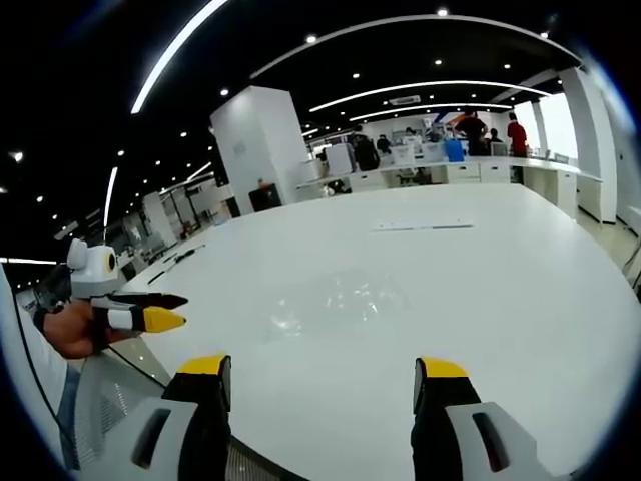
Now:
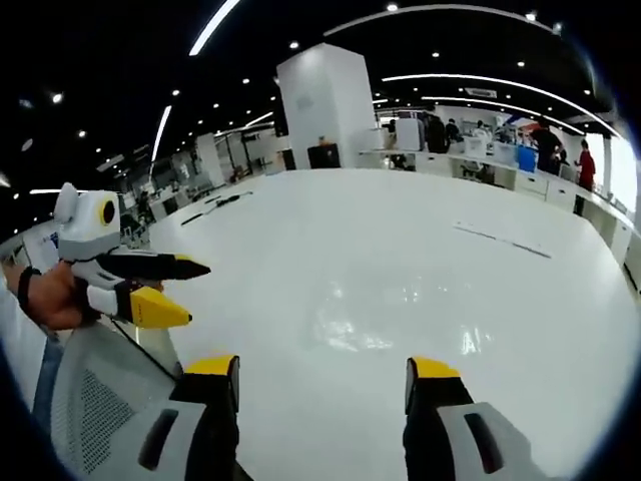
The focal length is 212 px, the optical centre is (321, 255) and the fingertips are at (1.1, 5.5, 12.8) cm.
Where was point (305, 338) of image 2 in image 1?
[275, 352]
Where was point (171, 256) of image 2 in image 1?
[158, 293]
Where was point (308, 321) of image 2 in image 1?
[274, 337]
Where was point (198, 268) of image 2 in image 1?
[179, 299]
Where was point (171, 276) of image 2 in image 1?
[163, 305]
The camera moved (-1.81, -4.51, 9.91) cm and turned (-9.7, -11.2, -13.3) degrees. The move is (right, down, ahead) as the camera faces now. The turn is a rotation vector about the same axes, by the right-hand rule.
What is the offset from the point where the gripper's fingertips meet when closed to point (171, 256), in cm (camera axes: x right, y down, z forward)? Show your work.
In image 1: (158, 293)
Lens distortion: too large to triangulate
Estimated depth ≈ 20.6 cm
Right of the camera ≈ -17.8 cm
Down from the camera ≈ 0.0 cm
From the fingertips = (right, down, depth) − fingertips = (-17.8, 0.0, 20.6) − (1.1, 5.5, 12.8) = (-18.9, -5.5, 7.8) cm
Between the fingers? no
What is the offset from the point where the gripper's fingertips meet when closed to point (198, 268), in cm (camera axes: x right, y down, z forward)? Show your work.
In image 1: (179, 299)
Lens distortion: too large to triangulate
Estimated depth ≈ 22.9 cm
Right of the camera ≈ -15.1 cm
Down from the camera ≈ 1.5 cm
From the fingertips = (right, down, depth) − fingertips = (-15.1, 1.5, 22.9) − (1.1, 5.5, 12.8) = (-16.2, -4.0, 10.1) cm
Between the fingers? no
